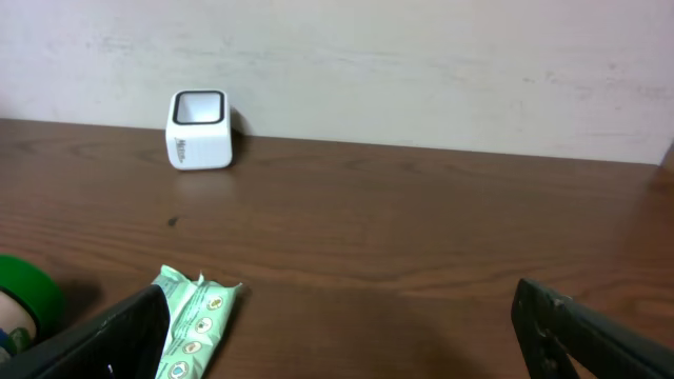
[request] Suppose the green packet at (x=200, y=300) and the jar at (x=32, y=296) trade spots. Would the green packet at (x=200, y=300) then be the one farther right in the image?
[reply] no
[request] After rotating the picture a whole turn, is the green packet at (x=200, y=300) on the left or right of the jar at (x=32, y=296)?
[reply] right
